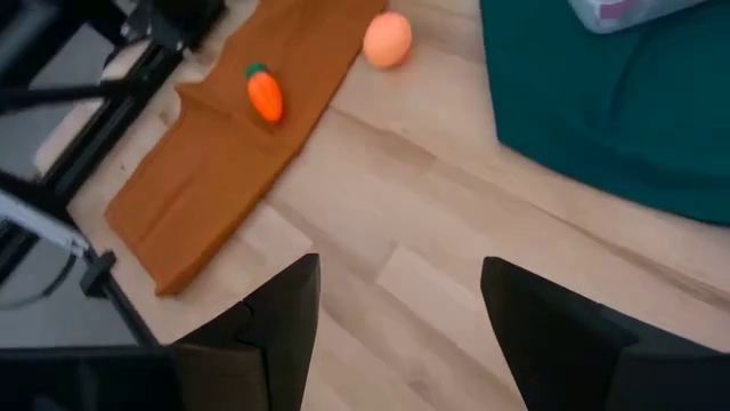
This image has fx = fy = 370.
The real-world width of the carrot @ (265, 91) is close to 1.5 inches.
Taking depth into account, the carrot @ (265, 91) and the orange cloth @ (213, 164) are 4.6 inches apart.
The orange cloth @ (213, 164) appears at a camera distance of 18.8 inches.
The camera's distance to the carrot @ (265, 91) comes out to 17.7 inches.
